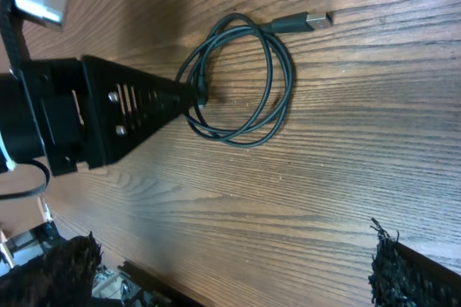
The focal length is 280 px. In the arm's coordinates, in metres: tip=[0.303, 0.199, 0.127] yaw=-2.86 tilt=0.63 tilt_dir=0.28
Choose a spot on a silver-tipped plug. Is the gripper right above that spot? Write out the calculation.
Silver-tipped plug: at (313, 21)
Going straight down, the gripper lands at: (355, 133)
Error right in the image ≈ -0.034 m
Error up in the image ≈ 0.071 m
Image right, in the arm's axes = (cos(yaw), sin(yaw)) = (cos(-2.86), sin(-2.86)) = (-0.961, -0.278)
Image up, in the arm's axes = (-sin(yaw), cos(yaw)) = (0.278, -0.961)
Move = error right × image right + error up × image up = -0.034 × (-0.961, -0.278) + 0.071 × (0.278, -0.961) = (0.052, -0.059) m
Goal = tip + move = (0.303, 0.199) + (0.052, -0.059) = (0.355, 0.140) m
Distance to move = √(0.052² + (-0.059)²) = 0.079 m
Lined up (within 0.02 m)? 0.079 ≥ 0.02, so no
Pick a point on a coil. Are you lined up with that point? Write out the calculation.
Coil: at (278, 89)
Going straight down, the gripper lands at: (355, 133)
Error right in the image ≈ -0.062 m
Error up in the image ≈ 0.022 m
Image right, in the arm's axes = (cos(yaw), sin(yaw)) = (cos(-2.86), sin(-2.86)) = (-0.961, -0.278)
Image up, in the arm's axes = (-sin(yaw), cos(yaw)) = (0.278, -0.961)
Move = error right × image right + error up × image up = -0.062 × (-0.961, -0.278) + 0.022 × (0.278, -0.961) = (0.066, -0.004) m
Goal = tip + move = (0.303, 0.199) + (0.066, -0.004) = (0.369, 0.195) m
Distance to move = √(0.066² + (-0.004)²) = 0.066 m
Lined up (within 0.02 m)? 0.066 ≥ 0.02, so no
